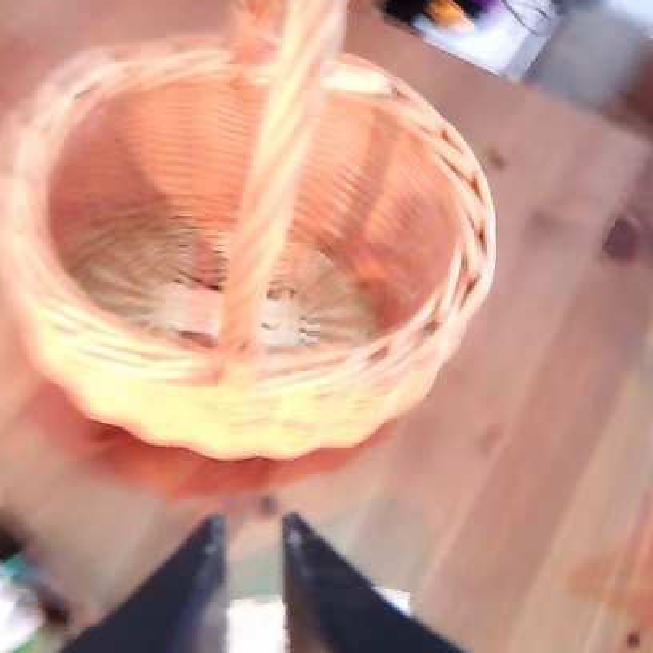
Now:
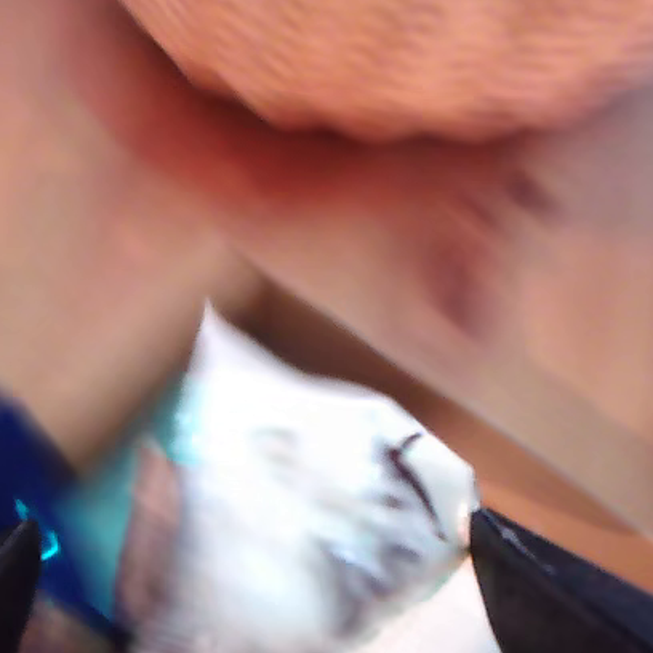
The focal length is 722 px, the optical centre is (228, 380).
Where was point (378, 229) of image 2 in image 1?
[161, 497]
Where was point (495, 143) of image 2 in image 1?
[259, 461]
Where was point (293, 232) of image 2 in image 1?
[109, 484]
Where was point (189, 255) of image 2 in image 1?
[42, 481]
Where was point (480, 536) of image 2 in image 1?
on the gripper
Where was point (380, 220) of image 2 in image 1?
[165, 491]
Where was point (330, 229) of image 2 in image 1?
[132, 488]
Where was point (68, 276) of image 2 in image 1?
out of view
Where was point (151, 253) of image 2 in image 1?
[21, 473]
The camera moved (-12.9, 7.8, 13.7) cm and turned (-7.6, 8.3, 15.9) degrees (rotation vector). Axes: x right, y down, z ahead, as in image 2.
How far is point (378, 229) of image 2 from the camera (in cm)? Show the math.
Same point in image 1: (161, 497)
Lens distortion: small
With the camera's turn undone = (161, 497) rotated by (7.6, -8.3, -15.9) degrees = (78, 431)
Disparity in x = 78 - 378 = -300 px
Pixels from centre = 78 - 228 = -150 px
Depth = (focal length * move right - pixels from centre * move ahead) / disparity = (722 * (-12.9) - (-150) * 13.7) / (-300) = (-9313.8 - (-2055)) / (-300) = -7258.8 / (-300) = 24.2 cm
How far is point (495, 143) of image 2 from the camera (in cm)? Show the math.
Same point in image 1: (259, 461)
Lens distortion: small
With the camera's turn undone = (259, 461) rotated by (7.6, -8.3, -15.9) degrees = (163, 369)
Disparity in x = 163 - 495 = -332 px
Pixels from centre = 163 - 228 = -65 px
Depth = (focal length * move right - pixels from centre * move ahead) / disparity = (722 * (-12.9) - (-65) * 13.7) / (-332) = (-9313.8 - (-890.5)) / (-332) = -8423.3 / (-332) = 25.4 cm
